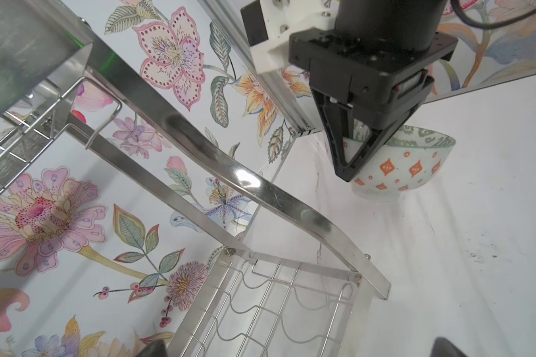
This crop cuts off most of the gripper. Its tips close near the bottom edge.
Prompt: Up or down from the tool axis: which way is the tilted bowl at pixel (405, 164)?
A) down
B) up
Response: B) up

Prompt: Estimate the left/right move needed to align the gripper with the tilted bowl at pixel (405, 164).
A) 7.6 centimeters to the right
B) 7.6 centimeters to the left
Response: A) 7.6 centimeters to the right

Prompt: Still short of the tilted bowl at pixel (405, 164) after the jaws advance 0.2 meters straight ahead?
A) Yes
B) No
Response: B) No

